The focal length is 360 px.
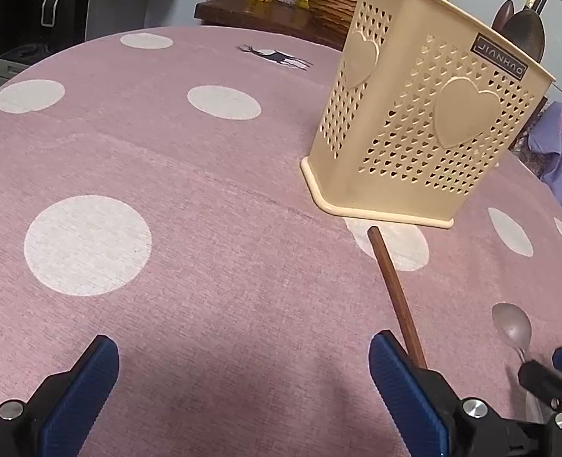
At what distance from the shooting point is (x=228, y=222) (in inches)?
8.01

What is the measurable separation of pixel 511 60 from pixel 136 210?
242mm

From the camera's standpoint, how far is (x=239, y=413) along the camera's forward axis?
0.13 metres

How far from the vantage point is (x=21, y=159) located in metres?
0.19

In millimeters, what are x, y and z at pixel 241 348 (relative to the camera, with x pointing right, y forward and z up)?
(-17, 152, -53)

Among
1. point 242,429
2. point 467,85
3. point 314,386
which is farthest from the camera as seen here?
point 467,85

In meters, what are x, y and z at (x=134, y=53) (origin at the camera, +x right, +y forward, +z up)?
(-0.167, 0.356, 0.208)

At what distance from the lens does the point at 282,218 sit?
22.0 cm

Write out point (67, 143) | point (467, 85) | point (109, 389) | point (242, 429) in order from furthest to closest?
point (67, 143) > point (467, 85) > point (242, 429) > point (109, 389)

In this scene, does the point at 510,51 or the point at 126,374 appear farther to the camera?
the point at 510,51

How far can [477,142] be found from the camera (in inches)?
8.43

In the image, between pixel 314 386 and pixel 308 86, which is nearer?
pixel 314 386

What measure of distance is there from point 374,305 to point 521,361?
0.13 m

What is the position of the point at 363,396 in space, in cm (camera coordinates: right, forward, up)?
(4.0, 15.1, -7.8)

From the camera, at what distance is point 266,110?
0.33 metres

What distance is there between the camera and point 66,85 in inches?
10.59

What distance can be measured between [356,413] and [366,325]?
0.166 ft

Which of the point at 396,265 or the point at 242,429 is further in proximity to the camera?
the point at 396,265

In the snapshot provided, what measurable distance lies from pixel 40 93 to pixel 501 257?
1.442 feet

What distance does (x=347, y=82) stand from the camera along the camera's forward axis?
0.675 feet

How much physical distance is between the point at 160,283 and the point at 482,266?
0.792ft

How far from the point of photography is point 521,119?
201 mm
